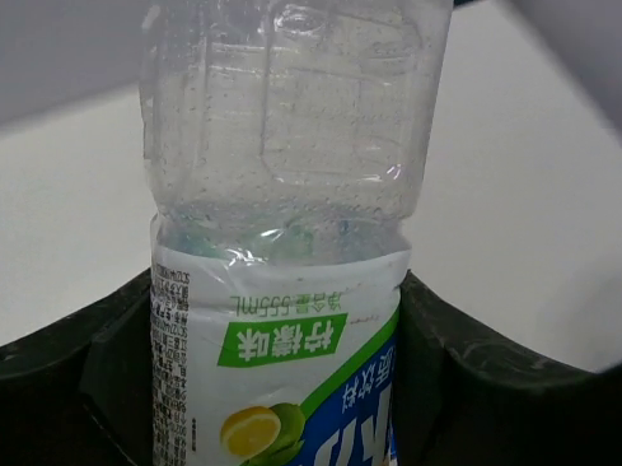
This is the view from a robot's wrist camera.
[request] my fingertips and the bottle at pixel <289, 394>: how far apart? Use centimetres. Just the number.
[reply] 5.7
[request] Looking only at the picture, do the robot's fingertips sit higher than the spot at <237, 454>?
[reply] yes
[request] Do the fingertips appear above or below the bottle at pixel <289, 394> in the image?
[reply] above
